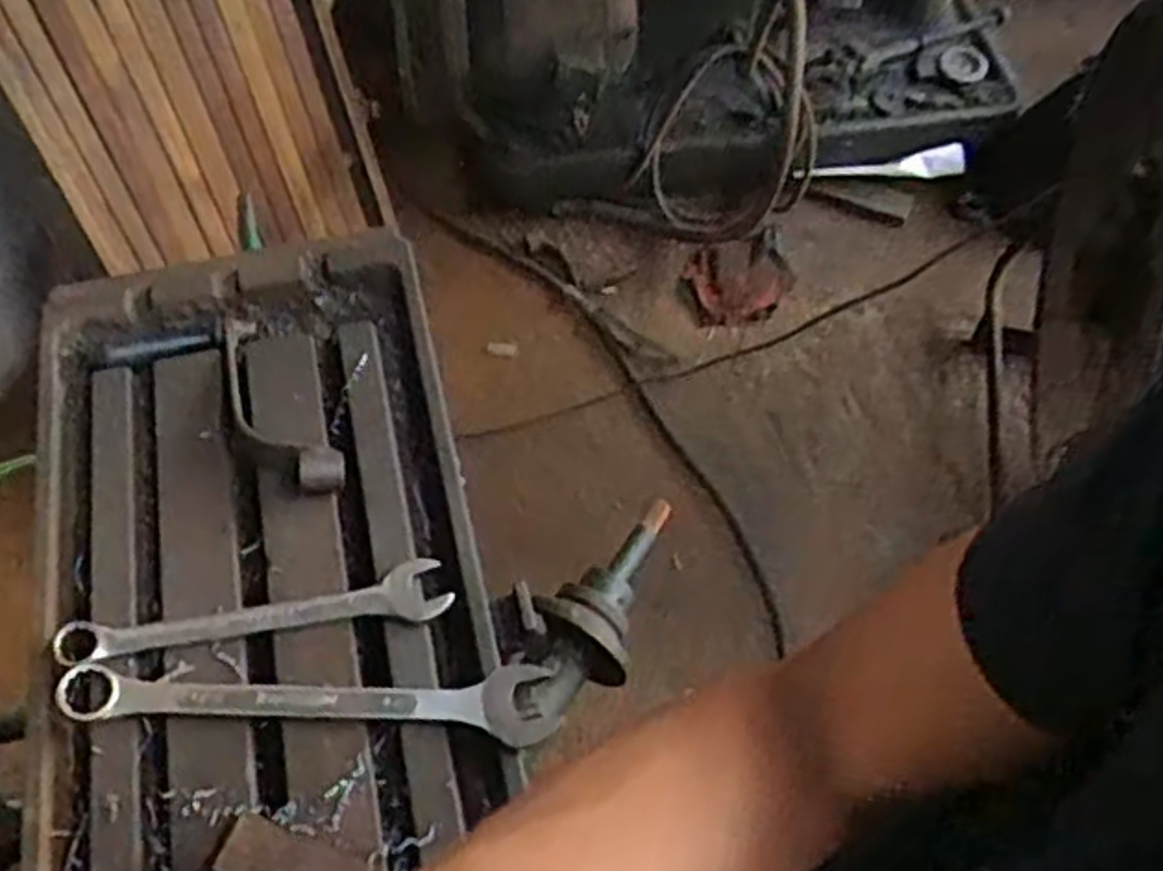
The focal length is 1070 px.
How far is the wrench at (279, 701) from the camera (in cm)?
59.2
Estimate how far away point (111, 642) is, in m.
0.62
